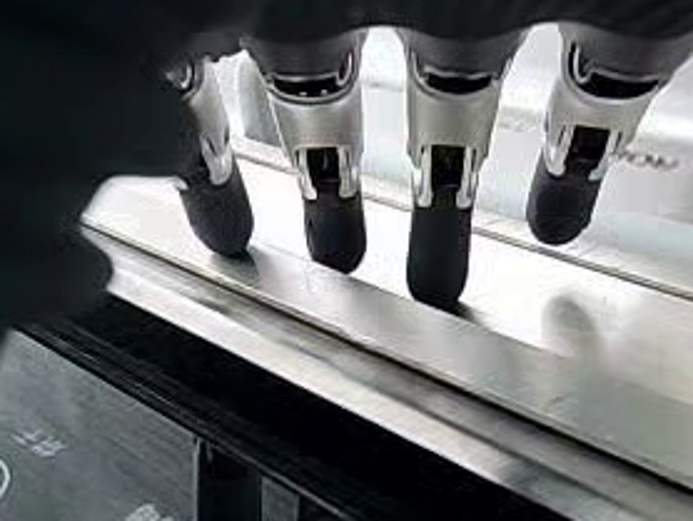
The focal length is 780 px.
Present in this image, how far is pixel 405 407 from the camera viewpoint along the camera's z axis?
122 mm

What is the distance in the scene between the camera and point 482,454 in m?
0.111

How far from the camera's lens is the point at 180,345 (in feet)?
0.481

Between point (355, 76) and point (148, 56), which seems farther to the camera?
point (355, 76)

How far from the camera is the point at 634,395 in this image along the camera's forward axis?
0.364 feet

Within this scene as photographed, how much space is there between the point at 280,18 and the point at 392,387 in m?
0.059

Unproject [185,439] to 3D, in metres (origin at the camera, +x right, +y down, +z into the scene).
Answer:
(-0.032, 0.036, 0.154)

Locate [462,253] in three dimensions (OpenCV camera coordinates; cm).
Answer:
(2.3, -0.1, 15.4)

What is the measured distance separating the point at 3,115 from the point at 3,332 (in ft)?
0.056

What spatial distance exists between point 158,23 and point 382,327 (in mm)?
86

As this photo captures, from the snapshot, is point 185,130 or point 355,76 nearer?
point 185,130

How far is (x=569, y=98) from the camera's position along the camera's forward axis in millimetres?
126

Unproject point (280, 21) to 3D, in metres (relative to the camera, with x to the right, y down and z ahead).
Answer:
(-0.007, -0.027, 0.096)

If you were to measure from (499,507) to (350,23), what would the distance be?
69mm

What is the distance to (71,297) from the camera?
0.209ft

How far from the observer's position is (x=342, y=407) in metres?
0.127

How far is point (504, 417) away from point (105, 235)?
0.102 m

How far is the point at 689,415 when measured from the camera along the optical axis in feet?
0.347

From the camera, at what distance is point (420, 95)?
134 millimetres
